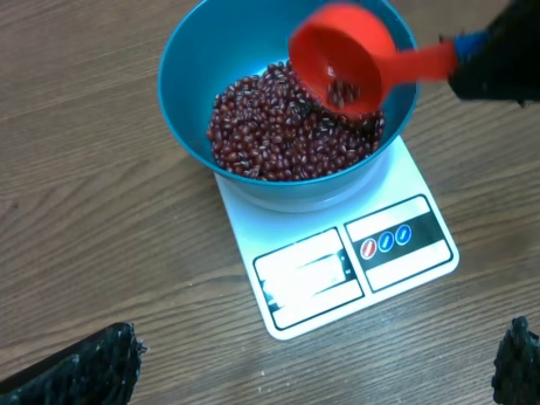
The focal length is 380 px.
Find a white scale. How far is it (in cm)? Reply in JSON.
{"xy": [346, 263], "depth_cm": 28.2}
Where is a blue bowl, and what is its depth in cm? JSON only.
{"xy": [177, 105], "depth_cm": 24.9}
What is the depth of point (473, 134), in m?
0.339
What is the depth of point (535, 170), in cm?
32.5
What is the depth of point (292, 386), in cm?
27.0
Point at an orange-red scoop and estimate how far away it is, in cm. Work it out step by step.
Position in the image: (340, 59)
Edges: (350, 118), (384, 24)
Size in the image = √((384 - 350)² + (118 - 24)²) = 100 px
Actual size ≈ 6.1 cm
Depth = focal length · actual size / size in the image = 380 · 6.1 / 100 = 23.2 cm
